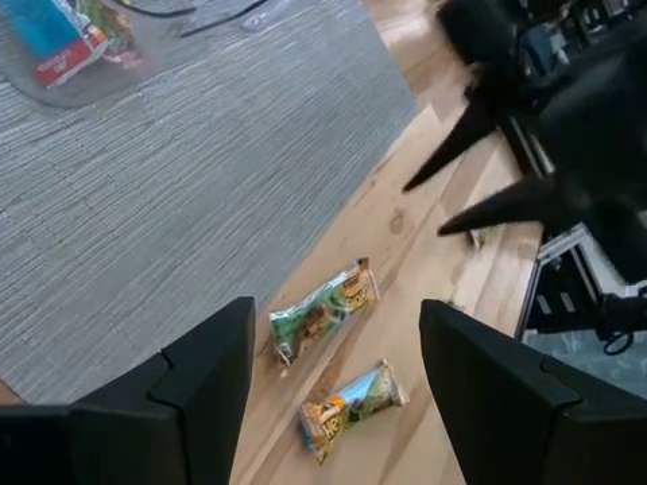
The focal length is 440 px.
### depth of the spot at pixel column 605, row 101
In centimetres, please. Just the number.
19.9

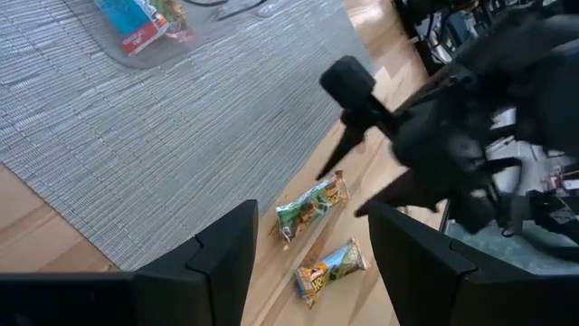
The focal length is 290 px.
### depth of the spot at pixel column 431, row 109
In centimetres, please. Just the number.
22.5

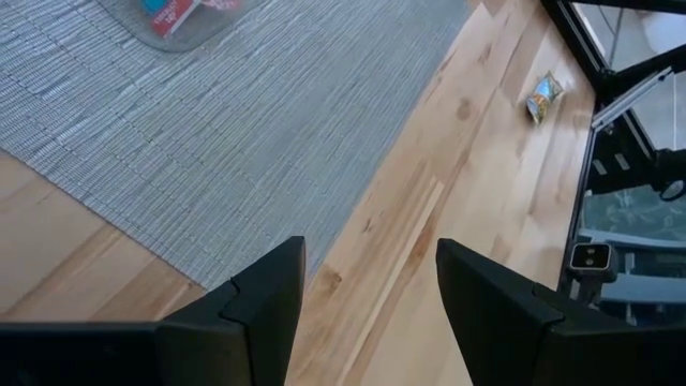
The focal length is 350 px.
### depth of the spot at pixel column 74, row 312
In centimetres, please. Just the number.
17.5

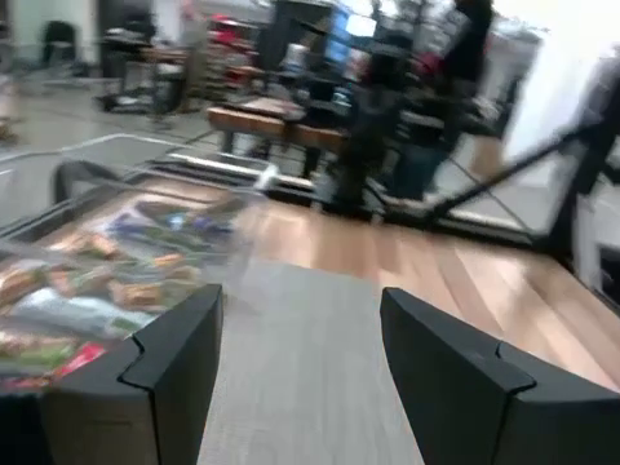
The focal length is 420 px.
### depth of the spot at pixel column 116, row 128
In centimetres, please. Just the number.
400.9

